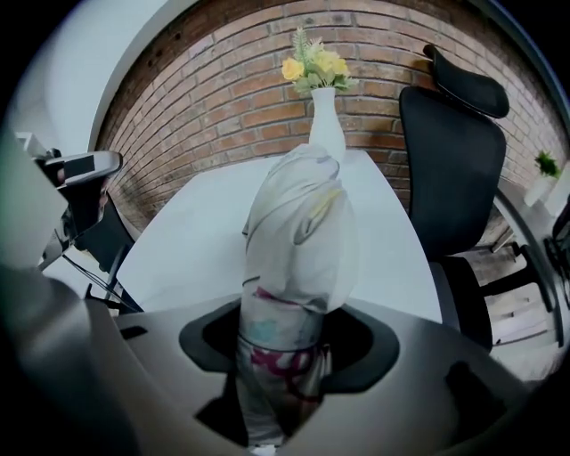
Is it point (380, 178) or point (183, 296) that's closer to the camera?
point (183, 296)

Compare the depth of point (270, 143) and point (315, 105); which is closer to the camera?
point (315, 105)

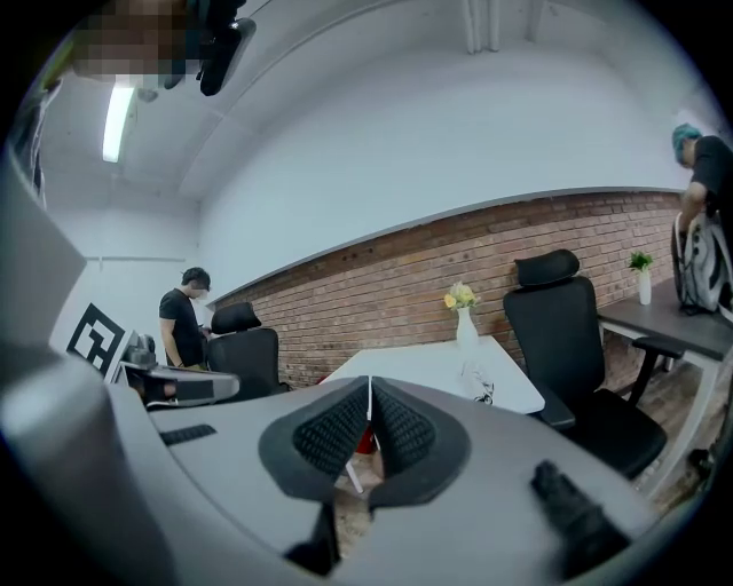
Is it point (455, 184) or point (244, 267) that's closer to the camera?
point (455, 184)

Compare the depth of point (373, 331) and point (465, 283); which is closer to the camera?
point (465, 283)

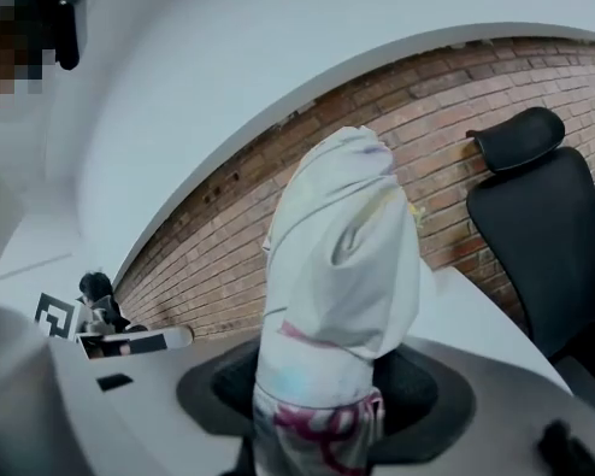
Is it point (483, 195) or point (328, 87) that's closer to the camera?
point (483, 195)

Compare the depth of point (310, 106) and point (335, 75); which is closer to the camera?
point (335, 75)

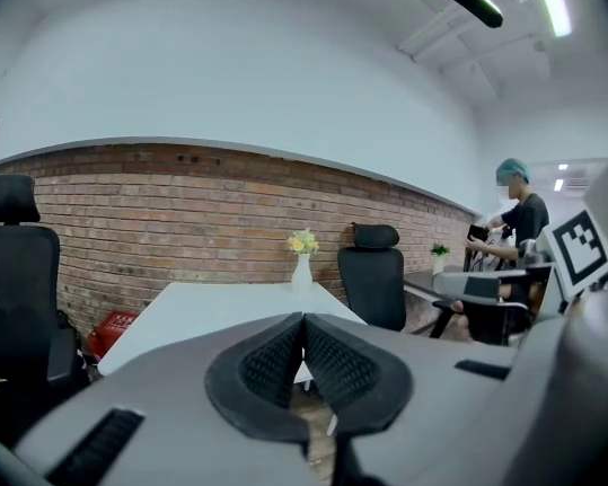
Is it point (158, 326) or point (397, 118) that's closer to the camera?
point (158, 326)

Compare the depth of point (310, 247) and point (367, 244); which is closer to the camera?
point (310, 247)

